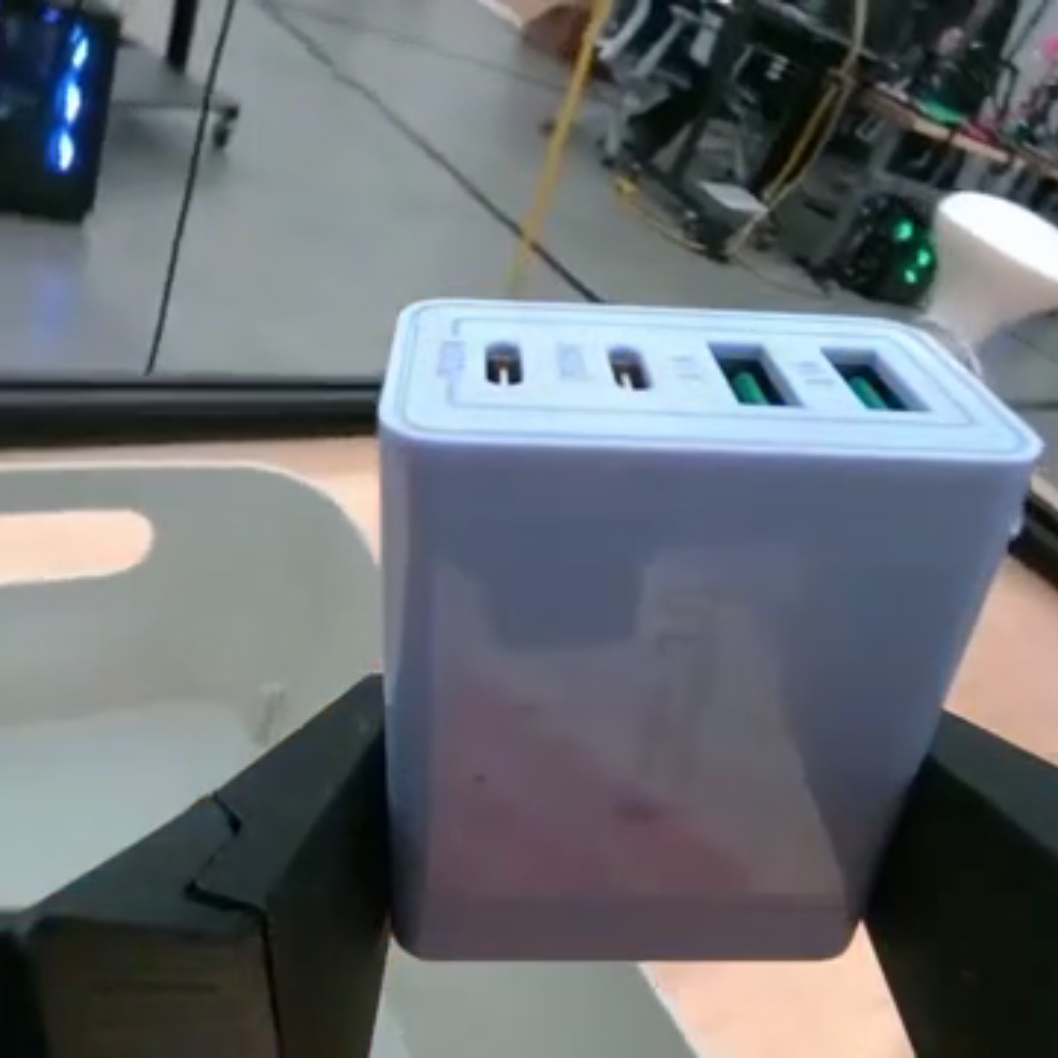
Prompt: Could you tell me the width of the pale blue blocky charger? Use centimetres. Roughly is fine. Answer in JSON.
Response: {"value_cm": 4}

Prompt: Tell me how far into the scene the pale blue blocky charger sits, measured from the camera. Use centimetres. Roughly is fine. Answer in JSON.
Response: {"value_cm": 7}

